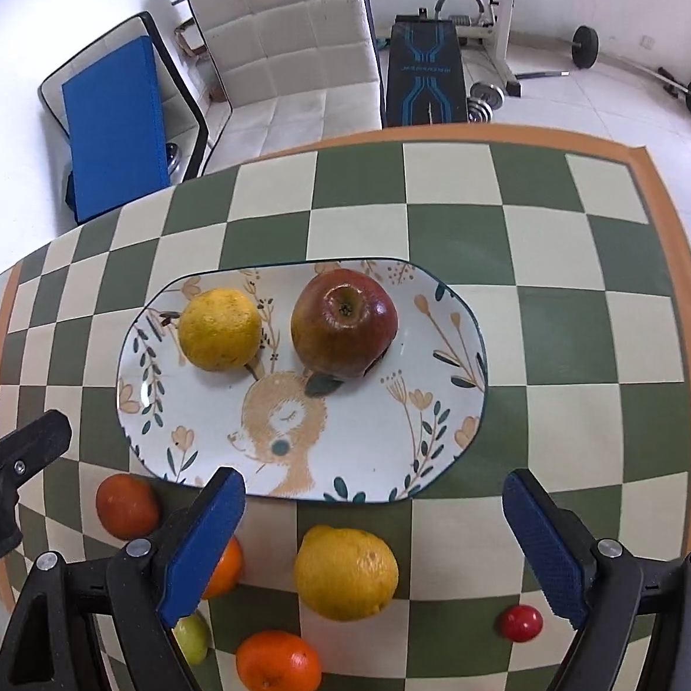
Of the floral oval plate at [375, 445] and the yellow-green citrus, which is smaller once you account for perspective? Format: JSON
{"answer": "yellow-green citrus"}
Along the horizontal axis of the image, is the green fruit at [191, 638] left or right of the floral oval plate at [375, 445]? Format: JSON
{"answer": "left"}
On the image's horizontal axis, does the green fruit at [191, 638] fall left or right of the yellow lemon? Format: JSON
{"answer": "left"}
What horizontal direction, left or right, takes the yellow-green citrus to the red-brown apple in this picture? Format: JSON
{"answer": "right"}
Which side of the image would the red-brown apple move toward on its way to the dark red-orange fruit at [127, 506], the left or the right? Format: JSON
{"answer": "left"}
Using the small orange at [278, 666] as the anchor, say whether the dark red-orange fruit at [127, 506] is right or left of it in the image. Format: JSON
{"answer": "left"}
